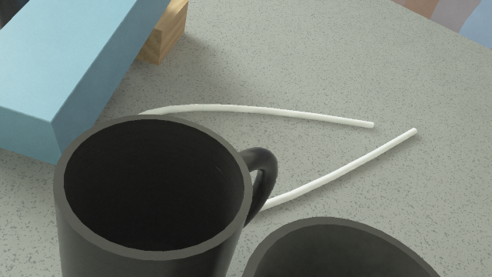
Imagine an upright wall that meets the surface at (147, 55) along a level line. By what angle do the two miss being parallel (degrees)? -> 0°.
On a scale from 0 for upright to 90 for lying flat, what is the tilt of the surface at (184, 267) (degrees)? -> 0°.
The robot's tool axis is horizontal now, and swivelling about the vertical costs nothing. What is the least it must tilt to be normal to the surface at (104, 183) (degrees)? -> 0°.
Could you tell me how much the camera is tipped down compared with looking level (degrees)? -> 40°.
